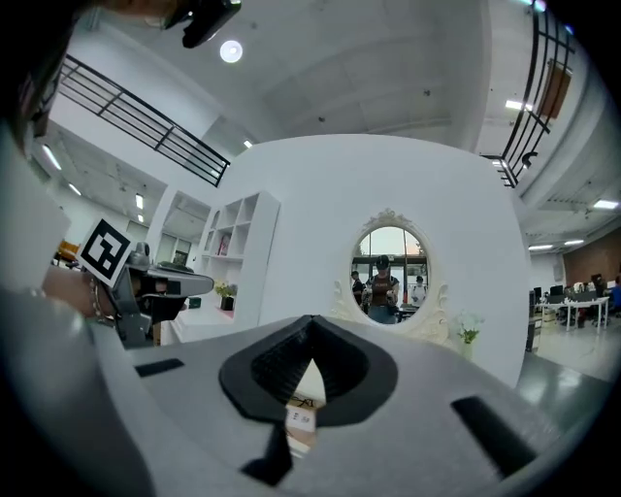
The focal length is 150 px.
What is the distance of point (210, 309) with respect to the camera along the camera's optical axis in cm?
111.2

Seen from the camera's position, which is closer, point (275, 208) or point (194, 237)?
point (275, 208)

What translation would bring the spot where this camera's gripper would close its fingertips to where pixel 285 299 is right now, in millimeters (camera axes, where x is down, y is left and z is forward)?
(383, 200, 972)

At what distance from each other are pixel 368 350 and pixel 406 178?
1147 mm

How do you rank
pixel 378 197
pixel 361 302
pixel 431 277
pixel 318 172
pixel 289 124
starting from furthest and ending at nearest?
pixel 289 124, pixel 318 172, pixel 378 197, pixel 361 302, pixel 431 277

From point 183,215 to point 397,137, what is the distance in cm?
527.4

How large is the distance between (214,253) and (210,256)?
0.07 m

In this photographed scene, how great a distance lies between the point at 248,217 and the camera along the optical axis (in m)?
1.43

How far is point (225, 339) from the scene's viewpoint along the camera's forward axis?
6.9cm

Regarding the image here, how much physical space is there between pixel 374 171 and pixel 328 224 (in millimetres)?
558

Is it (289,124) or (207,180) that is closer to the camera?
(207,180)

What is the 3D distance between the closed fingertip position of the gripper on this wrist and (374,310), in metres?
0.81

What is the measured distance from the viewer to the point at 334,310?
32.71 inches

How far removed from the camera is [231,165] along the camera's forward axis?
9.974 feet

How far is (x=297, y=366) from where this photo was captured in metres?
0.08

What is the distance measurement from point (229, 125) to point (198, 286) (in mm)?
5493

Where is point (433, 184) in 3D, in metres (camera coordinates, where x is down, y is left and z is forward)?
(-0.385, -0.796, 0.761)

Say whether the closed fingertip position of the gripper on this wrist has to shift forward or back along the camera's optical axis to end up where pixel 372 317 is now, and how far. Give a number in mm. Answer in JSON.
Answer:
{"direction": "forward", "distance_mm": 636}

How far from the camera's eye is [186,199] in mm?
2575

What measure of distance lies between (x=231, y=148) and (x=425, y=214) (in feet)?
17.06

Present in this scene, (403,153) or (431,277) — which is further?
(403,153)

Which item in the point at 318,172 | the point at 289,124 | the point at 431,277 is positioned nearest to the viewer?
the point at 431,277

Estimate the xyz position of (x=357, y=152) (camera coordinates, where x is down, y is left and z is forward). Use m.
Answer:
(-0.821, -0.409, 1.170)

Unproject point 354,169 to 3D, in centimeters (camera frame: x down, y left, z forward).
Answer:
(-62.0, -35.4, 112.1)

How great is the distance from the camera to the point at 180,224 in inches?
156.38

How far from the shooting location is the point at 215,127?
10.309 feet

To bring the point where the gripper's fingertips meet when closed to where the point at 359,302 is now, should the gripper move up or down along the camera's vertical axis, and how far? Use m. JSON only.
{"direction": "down", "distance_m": 0.297}
